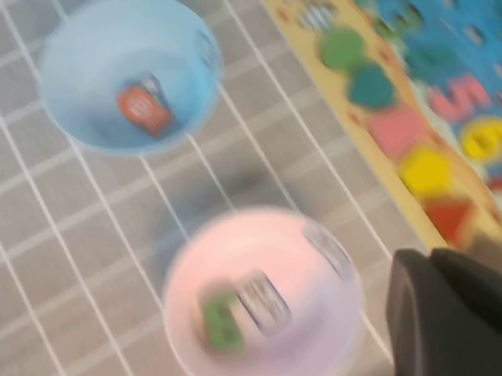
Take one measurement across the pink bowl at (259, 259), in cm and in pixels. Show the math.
Physical span ≈ 12.6 cm
Opposite edges: (164, 291), (362, 291)
Span in the image = 362 - 164 = 198 px
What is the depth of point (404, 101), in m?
0.365
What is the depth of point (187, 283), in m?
0.318
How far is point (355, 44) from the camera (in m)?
0.374
